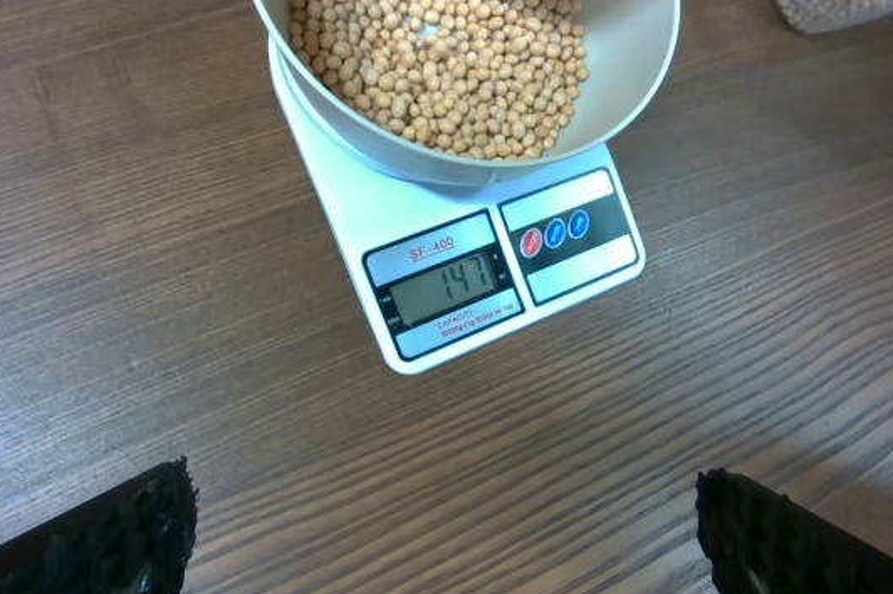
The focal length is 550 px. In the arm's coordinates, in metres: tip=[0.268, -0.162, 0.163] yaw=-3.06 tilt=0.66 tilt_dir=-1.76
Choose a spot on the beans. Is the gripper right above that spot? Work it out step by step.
Beans: at (443, 67)
Spot straight below the gripper: (383, 435)
Offset right in the image ≈ 0.017 m
Offset up in the image ≈ 0.162 m
Image right, in the arm's axes = (cos(yaw), sin(yaw)) = (cos(-3.06), sin(-3.06)) = (-0.997, -0.082)
Image up, in the arm's axes = (-sin(yaw), cos(yaw)) = (0.082, -0.997)
Move = offset right × image right + offset up × image up = 0.017 × (-0.997, -0.082) + 0.162 × (0.082, -0.997) = (-0.004, -0.163) m
Target = tip + move = (0.268, -0.162) + (-0.004, -0.163) = (0.264, -0.325) m
Length of the move = √((-0.004)² + (-0.163)²) = 0.163 m
Lined up (within 0.02 m)? 0.163 ≥ 0.02, so no
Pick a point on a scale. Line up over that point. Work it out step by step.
Scale: at (484, 267)
Spot straight below the gripper: (383, 435)
Offset right in the image ≈ 0.046 m
Offset up in the image ≈ 0.082 m
Image right, in the arm's axes = (cos(yaw), sin(yaw)) = (cos(-3.06), sin(-3.06)) = (-0.997, -0.082)
Image up, in the arm's axes = (-sin(yaw), cos(yaw)) = (0.082, -0.997)
Move = offset right × image right + offset up × image up = 0.046 × (-0.997, -0.082) + 0.082 × (0.082, -0.997) = (-0.039, -0.086) m
Target = tip + move = (0.268, -0.162) + (-0.039, -0.086) = (0.229, -0.248) m
Length of the move = √((-0.039)² + (-0.086)²) = 0.094 m
Lined up before the move (within 0.02 m)? 0.094 ≥ 0.02, so no
